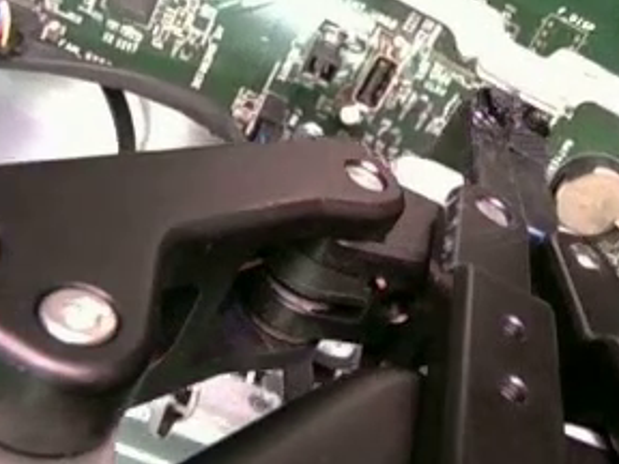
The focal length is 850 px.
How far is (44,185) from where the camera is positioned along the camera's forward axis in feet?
0.282

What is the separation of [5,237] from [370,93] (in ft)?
0.419

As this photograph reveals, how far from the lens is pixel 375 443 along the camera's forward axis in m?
0.079

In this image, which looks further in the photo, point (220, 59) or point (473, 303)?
point (220, 59)

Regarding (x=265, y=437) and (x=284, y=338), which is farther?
(x=284, y=338)

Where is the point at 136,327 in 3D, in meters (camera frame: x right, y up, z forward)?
(-0.014, -0.008, 0.075)

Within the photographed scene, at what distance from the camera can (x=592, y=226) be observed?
8.43 inches

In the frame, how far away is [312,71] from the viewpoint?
8.16 inches

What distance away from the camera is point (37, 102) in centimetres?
23.8

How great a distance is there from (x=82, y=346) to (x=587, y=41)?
15.8 cm

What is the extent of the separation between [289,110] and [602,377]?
13.1cm

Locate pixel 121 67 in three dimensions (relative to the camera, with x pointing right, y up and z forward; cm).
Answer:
(-4.4, 3.9, 20.8)

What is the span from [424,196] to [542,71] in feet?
0.268

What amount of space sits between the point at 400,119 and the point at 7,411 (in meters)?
0.155

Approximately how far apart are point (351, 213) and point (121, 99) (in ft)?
0.424

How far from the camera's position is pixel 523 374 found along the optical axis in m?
0.087

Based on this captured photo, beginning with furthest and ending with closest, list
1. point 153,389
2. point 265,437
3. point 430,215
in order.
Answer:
point 430,215 > point 153,389 > point 265,437

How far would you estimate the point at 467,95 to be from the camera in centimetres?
20.5

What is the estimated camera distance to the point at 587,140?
0.208 meters

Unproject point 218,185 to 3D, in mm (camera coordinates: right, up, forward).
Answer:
(-10, 5, 99)

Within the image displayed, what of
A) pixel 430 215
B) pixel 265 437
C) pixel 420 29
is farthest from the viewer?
pixel 420 29

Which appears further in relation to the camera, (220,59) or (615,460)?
(220,59)

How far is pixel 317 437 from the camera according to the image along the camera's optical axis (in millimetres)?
77
